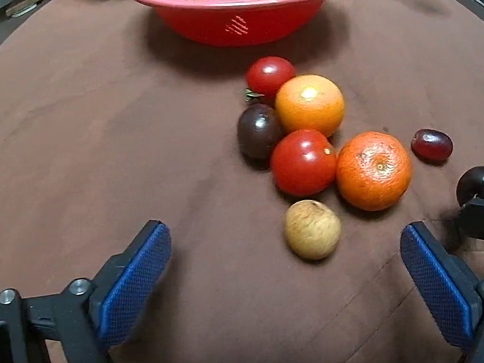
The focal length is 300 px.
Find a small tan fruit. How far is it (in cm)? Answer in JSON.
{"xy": [312, 229], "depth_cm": 11.9}
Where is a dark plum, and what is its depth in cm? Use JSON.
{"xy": [258, 131], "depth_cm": 14.7}
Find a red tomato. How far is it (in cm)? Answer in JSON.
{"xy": [303, 162], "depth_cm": 13.3}
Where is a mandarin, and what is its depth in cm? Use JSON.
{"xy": [373, 171], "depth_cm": 13.2}
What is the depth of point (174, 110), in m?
0.181
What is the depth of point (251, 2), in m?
0.162
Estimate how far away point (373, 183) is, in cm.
13.1
